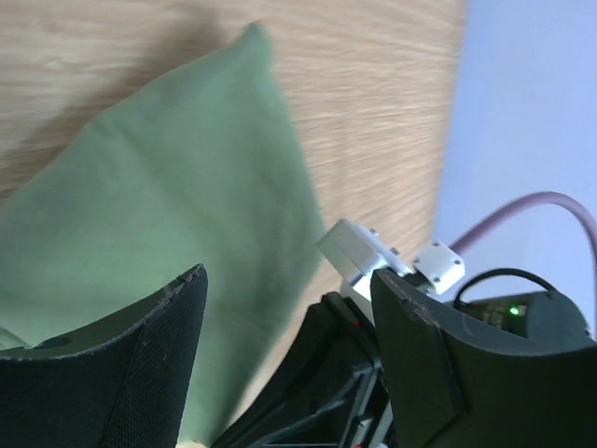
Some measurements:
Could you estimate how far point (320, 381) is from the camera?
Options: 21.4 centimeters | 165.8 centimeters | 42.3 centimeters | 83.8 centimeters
21.4 centimeters

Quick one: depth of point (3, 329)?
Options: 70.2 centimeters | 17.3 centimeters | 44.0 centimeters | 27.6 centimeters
17.3 centimeters

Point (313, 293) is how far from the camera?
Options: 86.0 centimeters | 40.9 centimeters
40.9 centimeters

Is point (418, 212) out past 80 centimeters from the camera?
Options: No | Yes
No

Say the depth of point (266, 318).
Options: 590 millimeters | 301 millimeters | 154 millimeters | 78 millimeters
301 millimeters

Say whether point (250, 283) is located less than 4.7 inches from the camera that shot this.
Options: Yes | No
No

